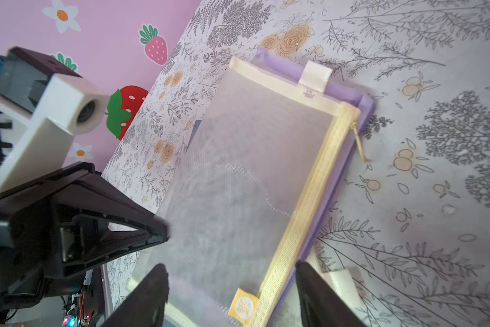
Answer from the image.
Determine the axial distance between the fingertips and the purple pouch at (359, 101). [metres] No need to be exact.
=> 0.12
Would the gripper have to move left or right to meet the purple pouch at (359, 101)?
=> right
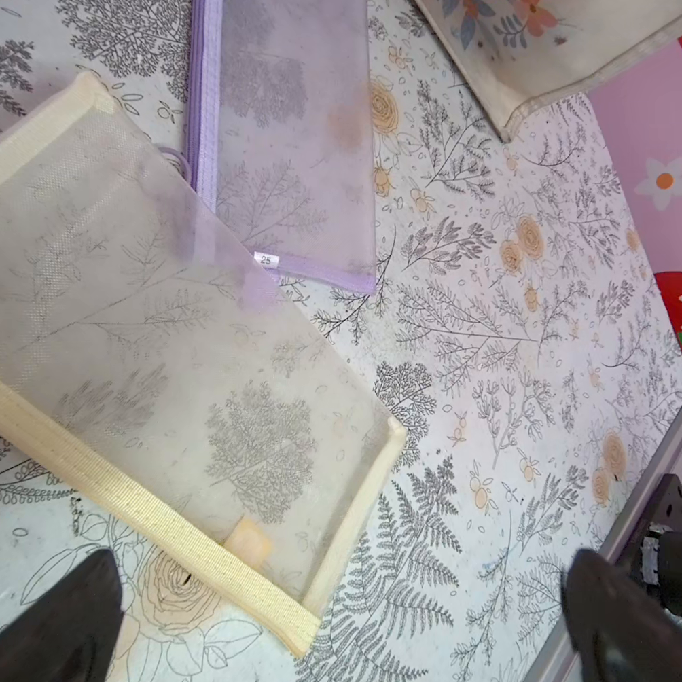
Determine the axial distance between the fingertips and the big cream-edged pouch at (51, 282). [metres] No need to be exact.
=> 0.11
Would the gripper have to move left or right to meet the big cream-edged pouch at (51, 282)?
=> left
